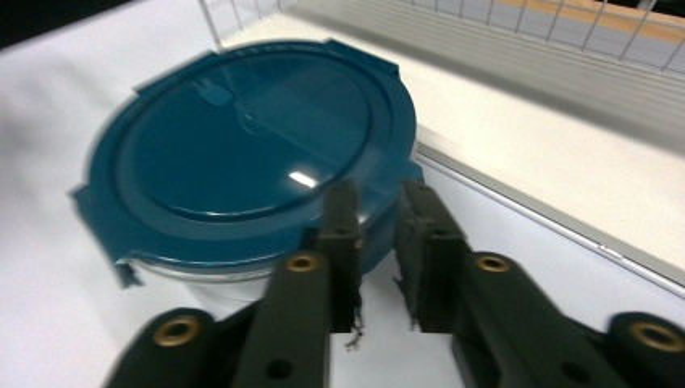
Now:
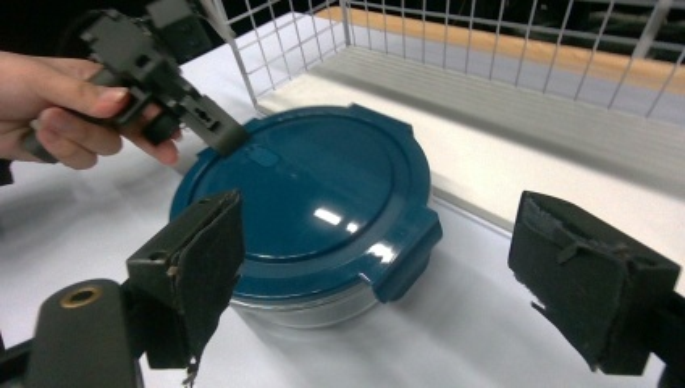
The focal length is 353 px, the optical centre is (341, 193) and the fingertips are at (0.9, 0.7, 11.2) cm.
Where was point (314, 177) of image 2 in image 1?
[273, 121]
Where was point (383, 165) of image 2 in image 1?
[359, 111]
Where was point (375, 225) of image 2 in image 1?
[344, 179]
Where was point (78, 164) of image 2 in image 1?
out of view
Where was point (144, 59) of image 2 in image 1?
out of view
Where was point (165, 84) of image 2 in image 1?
out of view
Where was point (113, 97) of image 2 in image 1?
out of view
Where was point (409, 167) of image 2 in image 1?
[391, 113]
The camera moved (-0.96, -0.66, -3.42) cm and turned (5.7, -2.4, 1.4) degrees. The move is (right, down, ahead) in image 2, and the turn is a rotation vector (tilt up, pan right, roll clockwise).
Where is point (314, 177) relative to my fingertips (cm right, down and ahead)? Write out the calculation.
Match in image 1: (273, 121)
Lens distortion: small
Without the rotation = (273, 121) rotated by (-5.7, 2.4, -1.4) degrees = (288, 159)
Parallax in x = 288 - 314 = -26 px
Pixels from centre = 288 - 341 = -53 px
Depth = (focal length * move right - pixels from centre * move ahead) / parallax = (353 * (-0.96) - (-53) * (-3.42)) / (-26) = (-338.88 - 181.26) / (-26) = -520.14 / (-26) = 20.0 cm
Right of the camera = (x - centre x) * depth / focal length = (314 - 341) * 20.0 / 353 = -1.5 cm
Down from the camera = (y - centre y) * depth / focal length = (177 - 193) * 20.0 / 353 = -0.9 cm
Offset = (right, down, depth) - fingertips = (-1.5, -0.9, 20.0) - (0.9, 0.7, 11.2) = (-2.4, -1.6, 8.8) cm
Would closing now pinch that exact spot? no
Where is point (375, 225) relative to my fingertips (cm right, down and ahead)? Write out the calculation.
Match in image 1: (344, 179)
Lens distortion: small
Without the rotation = (344, 179) rotated by (-5.7, 2.4, -1.4) degrees = (359, 214)
Parallax in x = 359 - 375 = -16 px
Pixels from centre = 359 - 341 = 18 px
Depth = (focal length * move right - pixels from centre * move ahead) / parallax = (353 * (-0.96) - 18 * (-3.42)) / (-16) = (-338.88 - (-61.56)) / (-16) = -277.32 / (-16) = 17.3 cm
Right of the camera = (x - centre x) * depth / focal length = (375 - 341) * 17.3 / 353 = 1.7 cm
Down from the camera = (y - centre y) * depth / focal length = (225 - 193) * 17.3 / 353 = 1.6 cm
Offset = (right, down, depth) - fingertips = (1.7, 1.6, 17.3) - (0.9, 0.7, 11.2) = (0.8, 0.9, 6.1) cm
Would closing now pinch that exact spot? no
